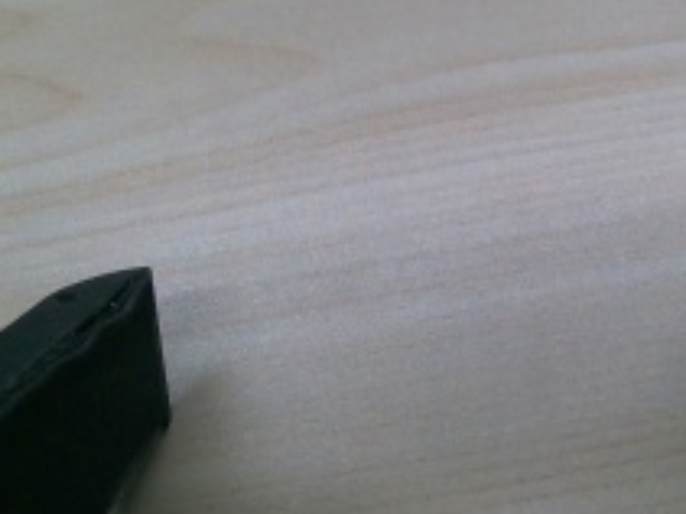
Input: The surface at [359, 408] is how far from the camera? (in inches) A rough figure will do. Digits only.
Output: 4
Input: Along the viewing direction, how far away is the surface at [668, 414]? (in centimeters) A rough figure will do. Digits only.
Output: 10
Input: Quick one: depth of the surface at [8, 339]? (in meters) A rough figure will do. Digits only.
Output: 0.07
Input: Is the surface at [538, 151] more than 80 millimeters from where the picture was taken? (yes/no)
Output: yes
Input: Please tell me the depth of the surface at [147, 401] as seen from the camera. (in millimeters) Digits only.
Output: 87
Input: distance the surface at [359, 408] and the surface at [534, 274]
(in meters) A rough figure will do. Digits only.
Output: 0.03
